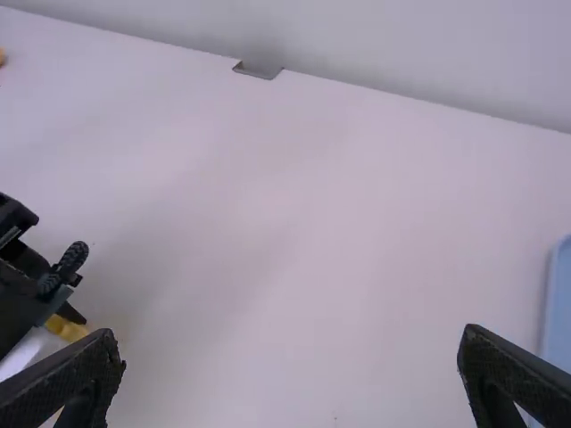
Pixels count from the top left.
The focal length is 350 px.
Q: Camera distance of point 389,14? Reply in plain English.
A: Around 38.0 centimetres.
Q: Camera distance of point 300,246? Reply in plain English.
A: Around 28.8 centimetres.
Q: Camera distance of point 174,21? Reply in plain English.
A: Around 52.7 centimetres.
Q: Camera distance of point 27,213? Reply in plain English.
A: Around 18.7 centimetres.
Q: Camera distance of point 179,155? Reply in plain English.
A: Around 36.7 centimetres.
Q: Camera distance of point 119,20? Reply in plain English.
A: Around 57.9 centimetres.
